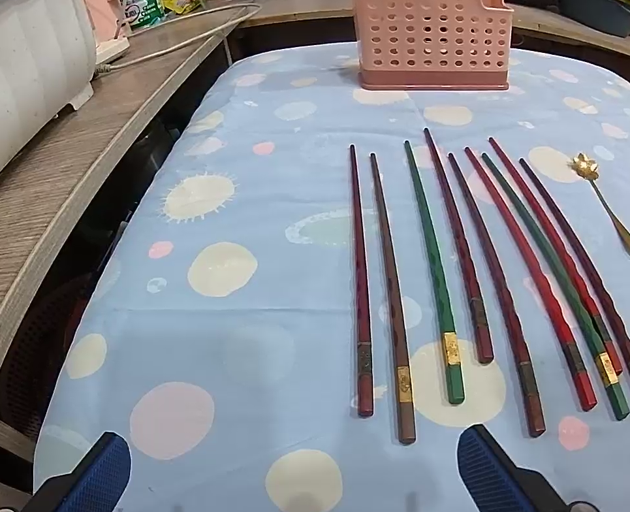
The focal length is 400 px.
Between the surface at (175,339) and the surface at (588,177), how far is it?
The distance separating the surface at (588,177) and the surface at (175,339) is roughly 36.1 cm.

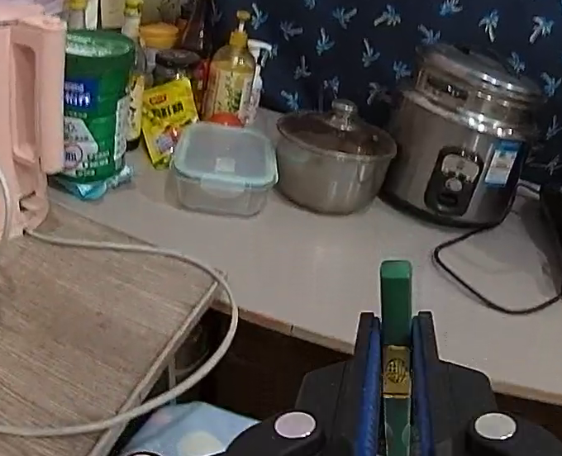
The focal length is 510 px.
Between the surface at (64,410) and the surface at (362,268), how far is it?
The distance separating the surface at (362,268) and the surface at (64,410) is roughly 41.7 cm.

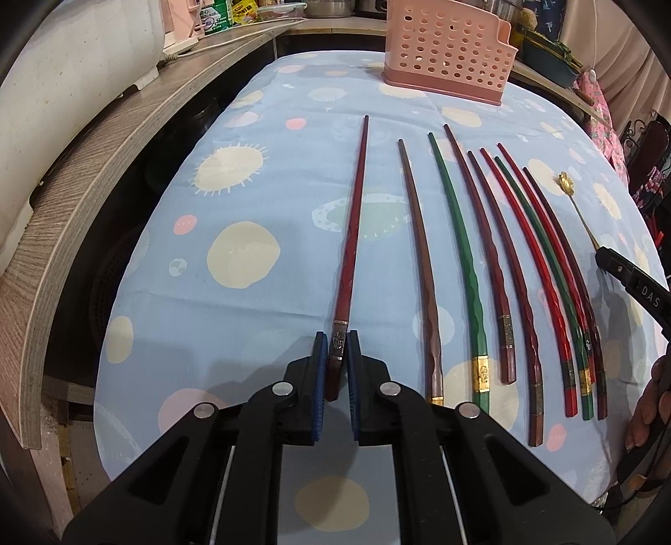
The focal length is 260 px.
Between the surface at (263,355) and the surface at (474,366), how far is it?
The distance separating the surface at (474,366) and the surface at (263,355) is roughly 11.2 cm.

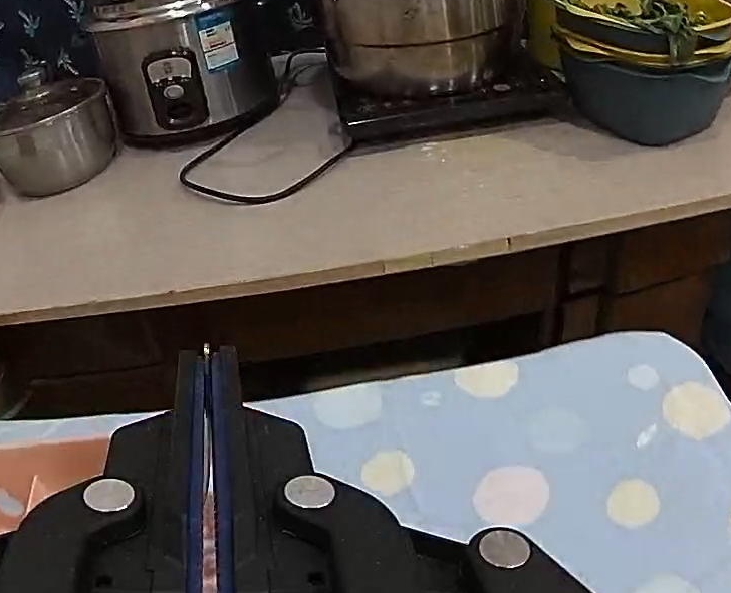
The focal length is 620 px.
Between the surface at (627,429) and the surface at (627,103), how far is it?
The distance separating the surface at (627,103) and the surface at (627,429) is roughly 37.7 cm.

